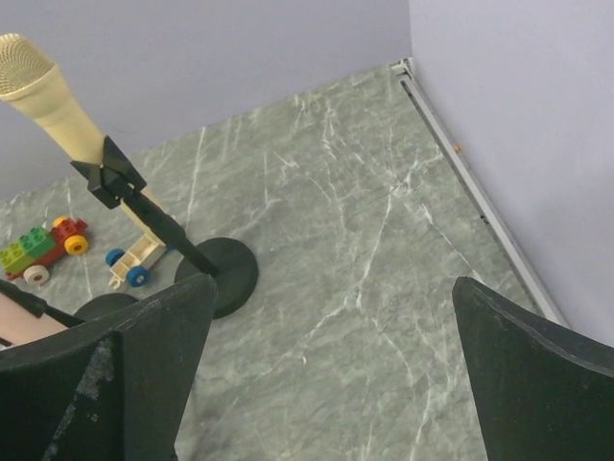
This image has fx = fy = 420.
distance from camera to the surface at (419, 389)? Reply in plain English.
Close to 16.9 inches.
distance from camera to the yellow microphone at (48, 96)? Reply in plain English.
Close to 13.7 inches.
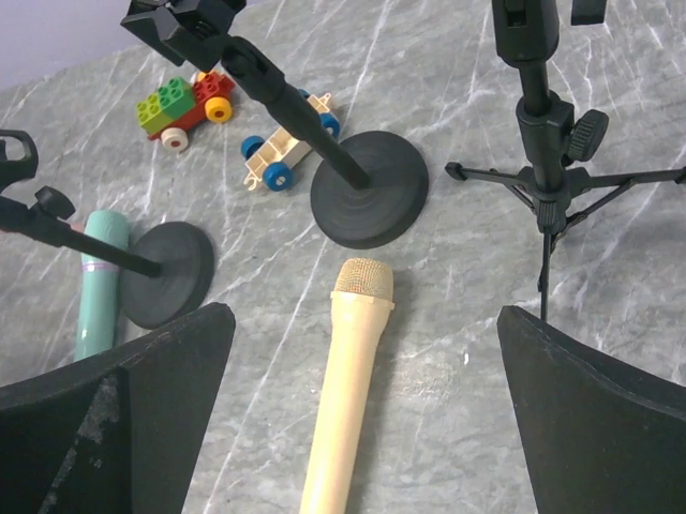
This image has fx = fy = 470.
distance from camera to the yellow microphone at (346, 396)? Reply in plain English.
Close to 13.1 inches.
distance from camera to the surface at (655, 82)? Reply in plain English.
Close to 13.0 inches.
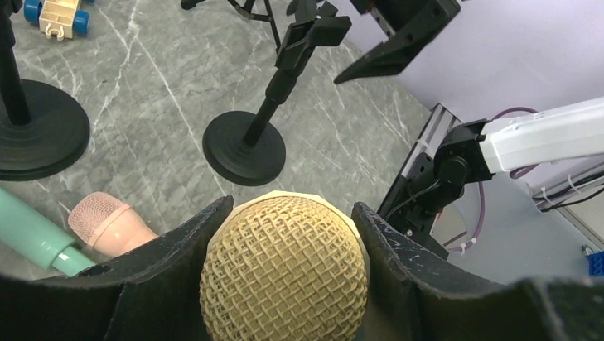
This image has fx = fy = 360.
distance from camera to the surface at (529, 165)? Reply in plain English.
Close to 16.7 inches.
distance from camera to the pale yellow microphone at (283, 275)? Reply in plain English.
Close to 3.5 inches.
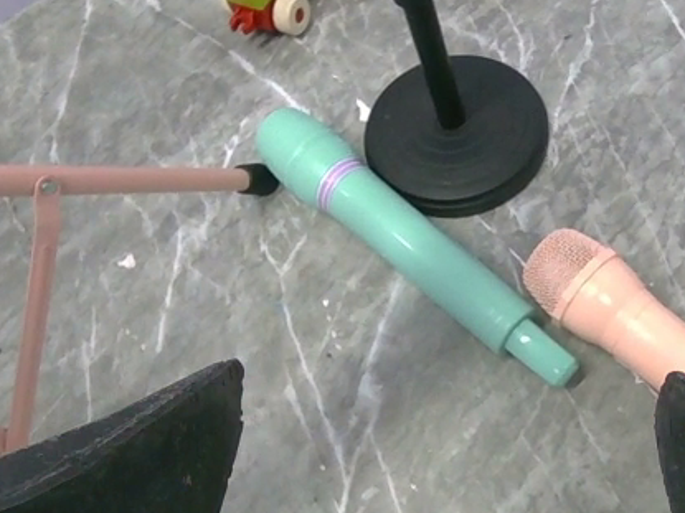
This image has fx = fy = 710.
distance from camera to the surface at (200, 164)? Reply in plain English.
Close to 19.7 inches.
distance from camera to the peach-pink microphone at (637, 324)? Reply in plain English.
Close to 12.7 inches.
